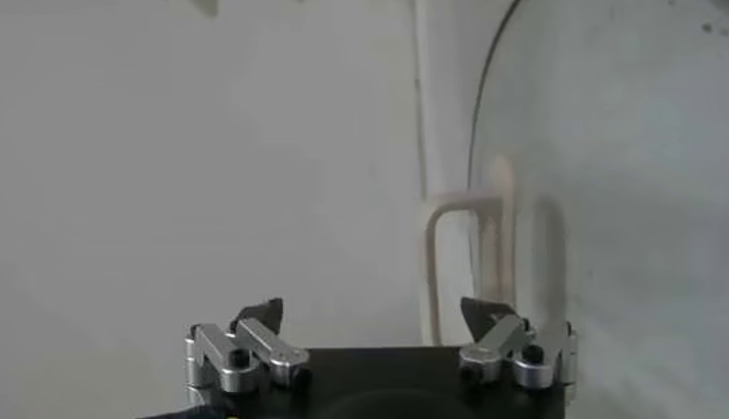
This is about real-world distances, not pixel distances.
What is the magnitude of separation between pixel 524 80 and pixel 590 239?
107mm

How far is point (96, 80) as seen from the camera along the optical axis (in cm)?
55.6

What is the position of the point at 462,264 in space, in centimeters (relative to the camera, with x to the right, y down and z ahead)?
(9.8, 5.5, 44.8)

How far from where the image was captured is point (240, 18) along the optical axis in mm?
557

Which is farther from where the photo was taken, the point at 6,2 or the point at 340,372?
the point at 6,2

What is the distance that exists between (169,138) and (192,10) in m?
0.17

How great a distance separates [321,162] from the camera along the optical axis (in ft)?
1.92

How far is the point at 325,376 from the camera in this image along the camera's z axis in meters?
0.16

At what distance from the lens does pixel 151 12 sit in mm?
549

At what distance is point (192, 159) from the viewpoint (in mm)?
576

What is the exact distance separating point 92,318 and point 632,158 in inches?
26.11

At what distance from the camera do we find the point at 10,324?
23.42 inches

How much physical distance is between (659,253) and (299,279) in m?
0.48

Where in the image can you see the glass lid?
[628, 154]

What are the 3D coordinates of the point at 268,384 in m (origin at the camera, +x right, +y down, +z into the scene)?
(-0.034, 0.062, 0.156)

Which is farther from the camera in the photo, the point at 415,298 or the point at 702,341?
the point at 415,298

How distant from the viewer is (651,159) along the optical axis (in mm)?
171

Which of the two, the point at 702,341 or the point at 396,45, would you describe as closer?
the point at 702,341
